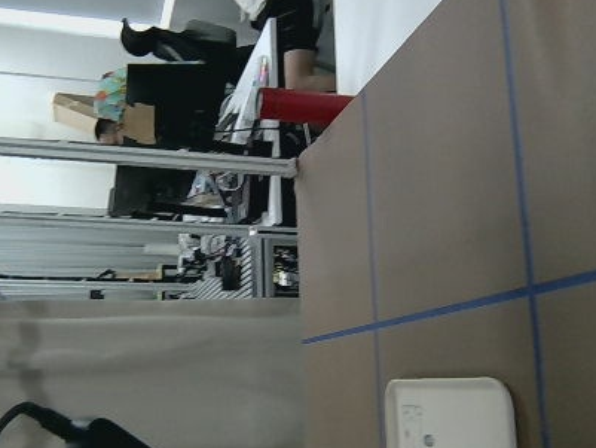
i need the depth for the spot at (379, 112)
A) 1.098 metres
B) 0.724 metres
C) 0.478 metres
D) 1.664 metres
A

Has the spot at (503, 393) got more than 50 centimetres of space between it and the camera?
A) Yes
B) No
A

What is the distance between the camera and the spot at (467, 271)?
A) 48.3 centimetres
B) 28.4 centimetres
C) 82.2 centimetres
C

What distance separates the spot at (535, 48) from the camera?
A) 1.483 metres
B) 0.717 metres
B

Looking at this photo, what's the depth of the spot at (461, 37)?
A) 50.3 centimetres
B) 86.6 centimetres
B

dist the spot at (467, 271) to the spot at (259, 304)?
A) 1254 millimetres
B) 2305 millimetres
A

